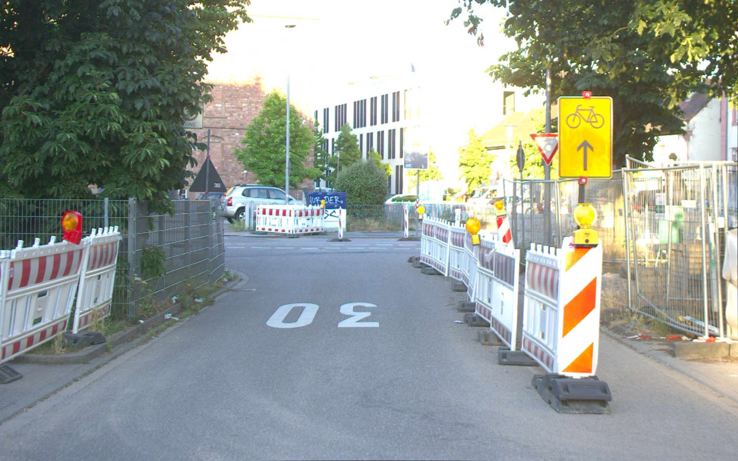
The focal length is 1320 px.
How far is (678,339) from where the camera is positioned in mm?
14992

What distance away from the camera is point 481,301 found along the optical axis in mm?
19084

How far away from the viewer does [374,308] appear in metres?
18.7

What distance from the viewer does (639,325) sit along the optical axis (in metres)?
15.7

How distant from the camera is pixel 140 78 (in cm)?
1605

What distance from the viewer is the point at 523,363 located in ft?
41.2

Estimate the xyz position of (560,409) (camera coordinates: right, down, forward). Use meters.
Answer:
(1.47, 1.38, 9.94)

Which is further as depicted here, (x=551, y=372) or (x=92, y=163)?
(x=92, y=163)

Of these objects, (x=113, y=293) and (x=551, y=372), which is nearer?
(x=551, y=372)

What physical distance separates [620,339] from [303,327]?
3786 millimetres

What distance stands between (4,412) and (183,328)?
21.7ft

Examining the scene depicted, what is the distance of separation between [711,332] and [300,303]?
699 cm

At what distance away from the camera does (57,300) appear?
41.0 feet

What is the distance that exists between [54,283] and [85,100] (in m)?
4.31

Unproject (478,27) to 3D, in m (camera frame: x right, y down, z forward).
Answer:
(1.44, -2.53, 16.91)

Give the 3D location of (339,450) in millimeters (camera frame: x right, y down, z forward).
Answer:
(-168, 1380, 8141)

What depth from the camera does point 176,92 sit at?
16.4 m

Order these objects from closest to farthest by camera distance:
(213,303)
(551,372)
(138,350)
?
(551,372)
(138,350)
(213,303)

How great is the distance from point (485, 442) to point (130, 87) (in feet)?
28.7

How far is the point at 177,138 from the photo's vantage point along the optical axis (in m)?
17.1

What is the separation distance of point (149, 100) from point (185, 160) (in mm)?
1298

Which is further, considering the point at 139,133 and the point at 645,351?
the point at 139,133

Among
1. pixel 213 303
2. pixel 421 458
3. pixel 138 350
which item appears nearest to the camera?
pixel 421 458
